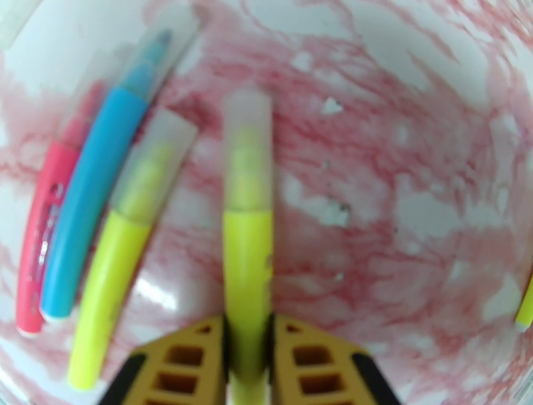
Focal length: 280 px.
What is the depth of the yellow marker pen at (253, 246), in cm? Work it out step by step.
Actual size ≈ 1.4 cm
Edge pixels: (224, 246), (272, 246)
Apparent size = 272 - 224 = 48 px
Distance from the camera = focal length · actual size / apparent size = 280 · 1.4 / 48 = 8.2 cm
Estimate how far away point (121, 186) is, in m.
0.082
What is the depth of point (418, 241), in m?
0.093
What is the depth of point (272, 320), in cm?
8.2
